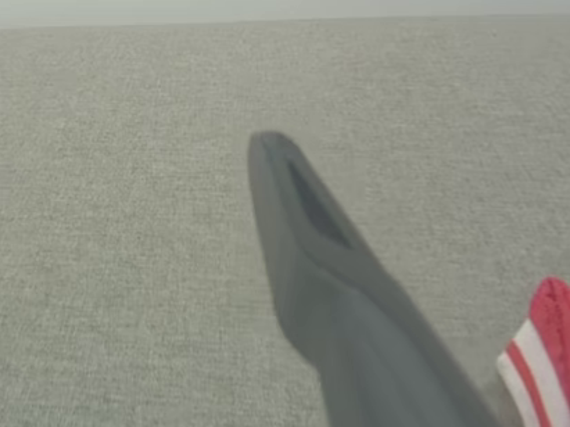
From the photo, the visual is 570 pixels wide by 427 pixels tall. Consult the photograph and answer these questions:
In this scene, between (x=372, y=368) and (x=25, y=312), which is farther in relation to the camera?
(x=25, y=312)

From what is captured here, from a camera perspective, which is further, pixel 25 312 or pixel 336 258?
pixel 25 312

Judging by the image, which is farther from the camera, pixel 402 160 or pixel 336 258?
pixel 402 160

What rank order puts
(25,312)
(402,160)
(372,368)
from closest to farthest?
(372,368) → (25,312) → (402,160)

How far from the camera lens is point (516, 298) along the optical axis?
10.54 inches

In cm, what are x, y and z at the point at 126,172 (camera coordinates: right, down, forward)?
(-7.5, -1.9, 32.0)

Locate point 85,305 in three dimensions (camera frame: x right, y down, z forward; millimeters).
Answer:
(-76, 36, 257)

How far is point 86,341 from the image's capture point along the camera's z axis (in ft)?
0.803

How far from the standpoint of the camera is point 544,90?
37.9 cm

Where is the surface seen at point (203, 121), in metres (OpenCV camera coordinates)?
(-0.043, -0.049, 0.357)

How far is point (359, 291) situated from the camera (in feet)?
0.255

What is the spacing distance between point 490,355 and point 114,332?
0.416 ft

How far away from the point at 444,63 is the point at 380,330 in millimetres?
358

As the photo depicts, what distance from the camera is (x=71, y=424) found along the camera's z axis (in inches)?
8.73

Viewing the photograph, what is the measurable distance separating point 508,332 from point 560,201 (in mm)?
77

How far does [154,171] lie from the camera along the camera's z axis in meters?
0.321

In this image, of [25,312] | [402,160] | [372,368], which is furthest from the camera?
[402,160]

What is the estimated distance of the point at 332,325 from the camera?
0.079m

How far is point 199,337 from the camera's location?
0.819 feet

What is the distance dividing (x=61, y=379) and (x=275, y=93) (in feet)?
0.668

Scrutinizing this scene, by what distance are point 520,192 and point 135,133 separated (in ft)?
0.590

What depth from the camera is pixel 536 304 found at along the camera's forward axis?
258mm
